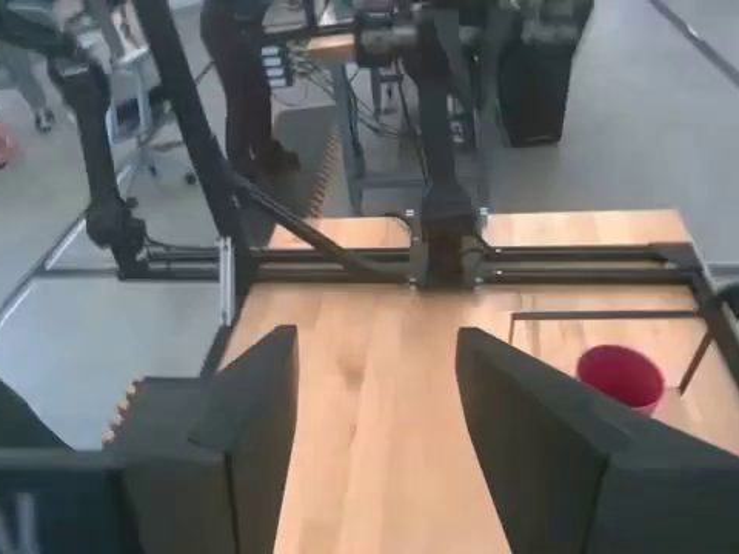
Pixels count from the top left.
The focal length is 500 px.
Q: What distance separates the point at x=716, y=314 from the camera? [cm] Digits only.
A: 77.2
Q: What distance separates the point at x=727, y=88 from the camera? [cm] Digits only.
A: 322.3
Q: What distance separates the point at x=236, y=391 from the camera? [cm] Digits only.
A: 7.6
Q: What distance separates the point at x=86, y=274 from the camera? [cm] Digits only.
A: 235.9
Q: What distance separates the point at x=584, y=316 from the camera? [cm] Digits only.
A: 81.1
Q: What distance separates the point at x=616, y=183 from the camera? [cm] Digits only.
A: 260.1
Q: Tell me the distance from the viewpoint to the point at x=499, y=279. [cm] Digits only.
A: 89.3
